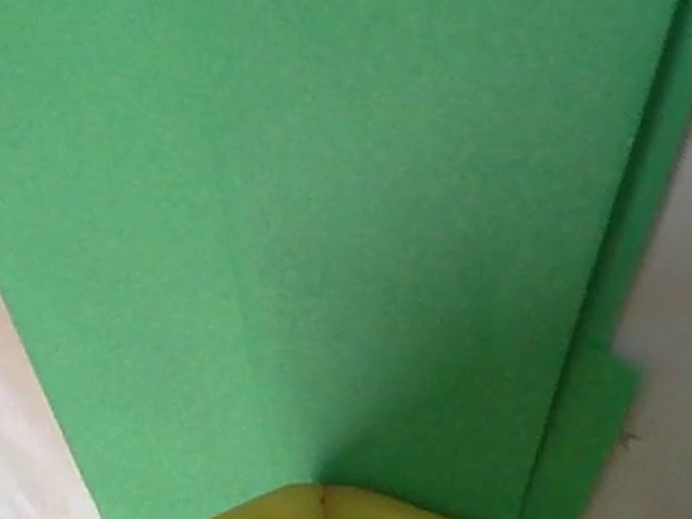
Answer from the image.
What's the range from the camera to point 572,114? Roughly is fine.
7 cm
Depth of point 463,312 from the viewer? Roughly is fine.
8 cm
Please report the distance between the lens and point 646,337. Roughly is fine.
7 cm
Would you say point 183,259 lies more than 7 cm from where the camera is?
yes
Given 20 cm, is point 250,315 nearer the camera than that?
yes
